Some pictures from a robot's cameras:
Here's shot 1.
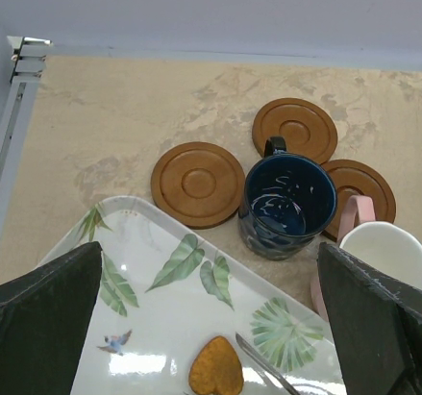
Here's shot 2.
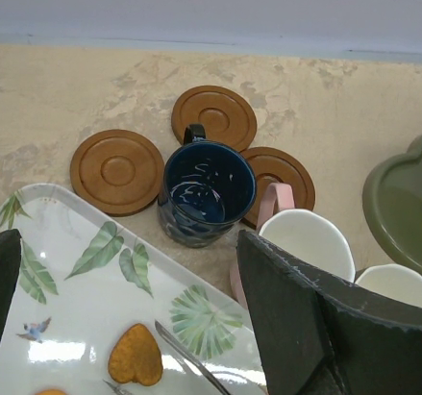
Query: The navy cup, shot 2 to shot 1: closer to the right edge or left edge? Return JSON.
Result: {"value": "right edge"}
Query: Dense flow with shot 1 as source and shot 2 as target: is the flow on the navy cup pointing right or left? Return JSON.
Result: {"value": "left"}
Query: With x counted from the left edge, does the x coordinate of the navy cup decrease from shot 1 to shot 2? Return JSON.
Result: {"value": "yes"}
